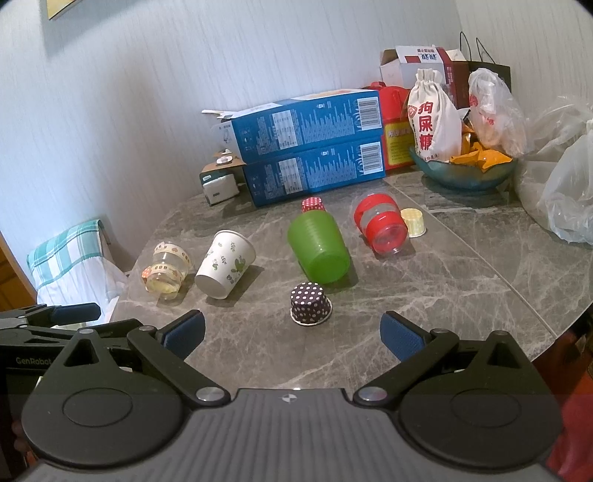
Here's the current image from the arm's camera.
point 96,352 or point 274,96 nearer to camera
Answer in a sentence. It's point 96,352.
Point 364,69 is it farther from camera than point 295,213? Yes
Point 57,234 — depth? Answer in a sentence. It's roughly 75.9 centimetres from the lens.
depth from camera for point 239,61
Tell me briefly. Around 62.7 centimetres.
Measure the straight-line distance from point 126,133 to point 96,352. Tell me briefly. Straight line: 83.9 centimetres.
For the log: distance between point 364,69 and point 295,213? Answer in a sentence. My estimate is 53.5 centimetres.
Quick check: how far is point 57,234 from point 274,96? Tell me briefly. Approximately 92.2 centimetres.
